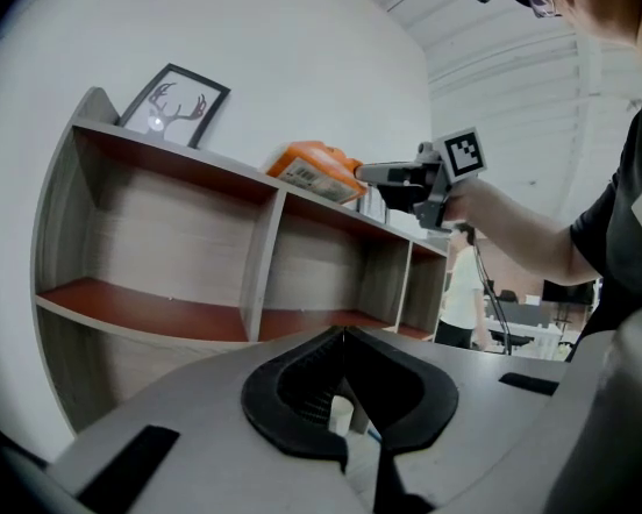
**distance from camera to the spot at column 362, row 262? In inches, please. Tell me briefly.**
Close to 19.0 inches.

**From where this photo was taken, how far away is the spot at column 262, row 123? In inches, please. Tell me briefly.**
I'd estimate 12.1 inches.

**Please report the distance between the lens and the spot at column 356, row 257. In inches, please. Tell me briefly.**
I'd estimate 18.5 inches.

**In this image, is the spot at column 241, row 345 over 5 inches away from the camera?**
Yes.

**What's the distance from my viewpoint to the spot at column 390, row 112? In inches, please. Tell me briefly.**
Roughly 19.7 inches from the viewpoint.

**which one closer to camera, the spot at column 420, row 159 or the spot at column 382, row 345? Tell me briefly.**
That would be the spot at column 382, row 345.

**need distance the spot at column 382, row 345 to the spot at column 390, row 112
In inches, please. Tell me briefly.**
About 29.6 inches apart.

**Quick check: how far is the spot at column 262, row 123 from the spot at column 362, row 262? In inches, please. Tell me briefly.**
Roughly 16.6 inches.

